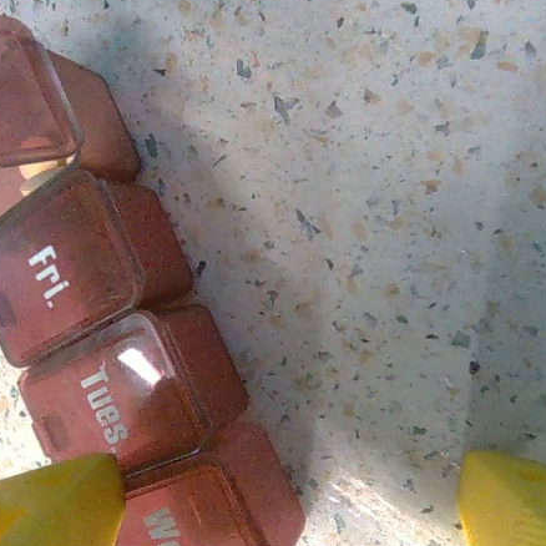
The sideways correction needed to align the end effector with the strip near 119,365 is 3 cm left.
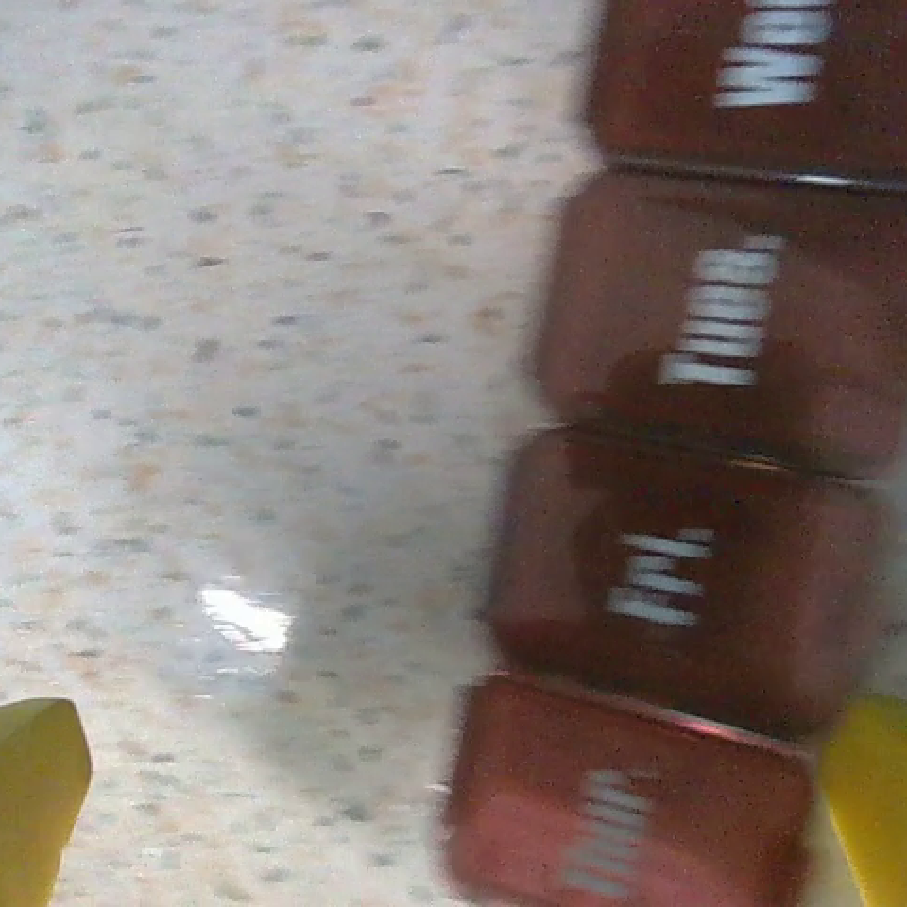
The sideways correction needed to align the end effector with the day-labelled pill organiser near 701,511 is 3 cm right.
